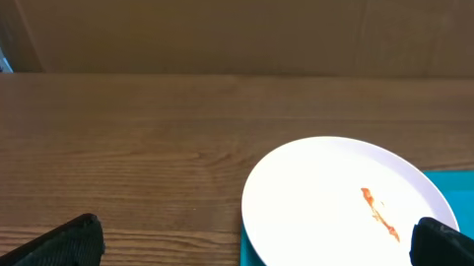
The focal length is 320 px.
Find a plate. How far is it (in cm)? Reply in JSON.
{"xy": [329, 233], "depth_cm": 28.6}
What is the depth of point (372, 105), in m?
0.500
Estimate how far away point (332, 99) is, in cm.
51.9
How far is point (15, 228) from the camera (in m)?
0.295
